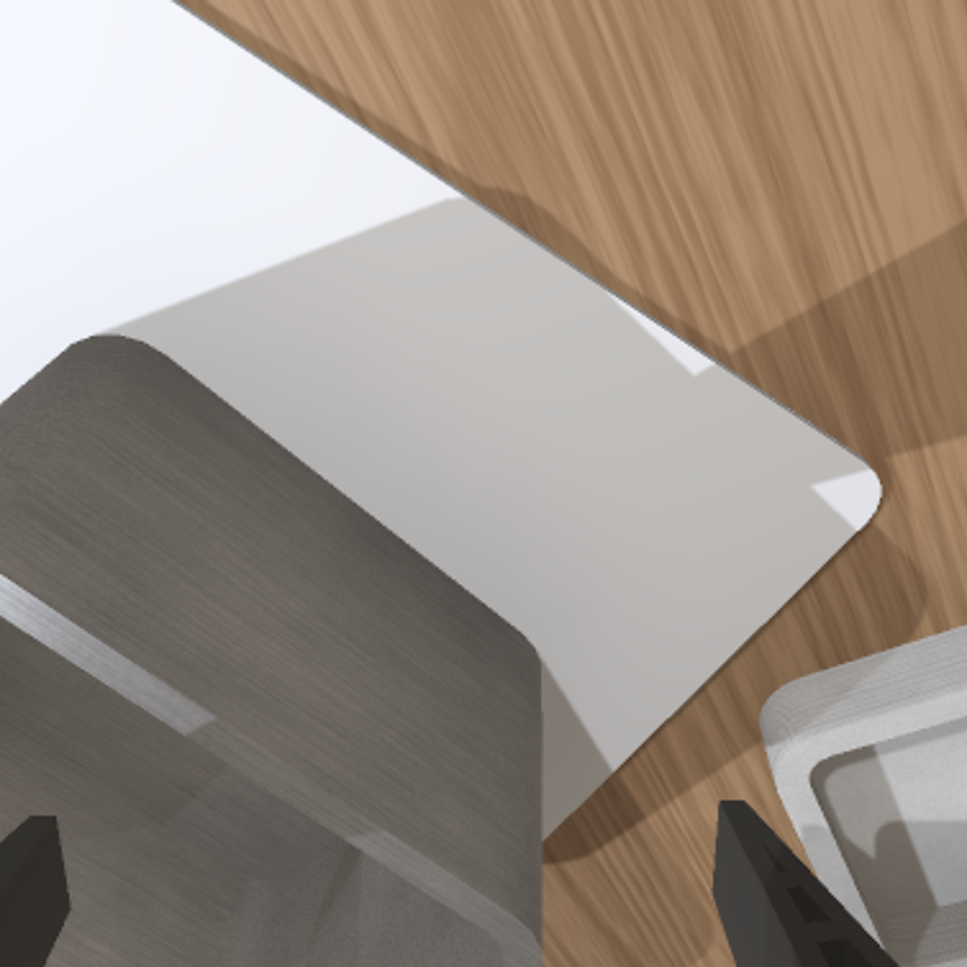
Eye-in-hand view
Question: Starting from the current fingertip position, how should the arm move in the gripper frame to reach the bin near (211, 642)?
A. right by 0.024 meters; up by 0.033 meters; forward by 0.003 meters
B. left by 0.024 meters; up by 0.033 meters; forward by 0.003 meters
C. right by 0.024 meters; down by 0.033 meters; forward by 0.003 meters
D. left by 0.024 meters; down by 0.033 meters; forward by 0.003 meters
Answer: B

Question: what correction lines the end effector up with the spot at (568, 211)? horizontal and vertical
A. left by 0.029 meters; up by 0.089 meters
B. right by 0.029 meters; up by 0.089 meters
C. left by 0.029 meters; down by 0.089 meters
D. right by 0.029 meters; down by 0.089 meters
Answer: B

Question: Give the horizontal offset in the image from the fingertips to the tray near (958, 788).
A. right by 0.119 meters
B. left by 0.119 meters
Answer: A

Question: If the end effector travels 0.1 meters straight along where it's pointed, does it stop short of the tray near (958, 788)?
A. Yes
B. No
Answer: B

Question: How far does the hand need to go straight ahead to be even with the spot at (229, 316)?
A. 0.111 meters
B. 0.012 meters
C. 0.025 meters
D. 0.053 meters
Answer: D

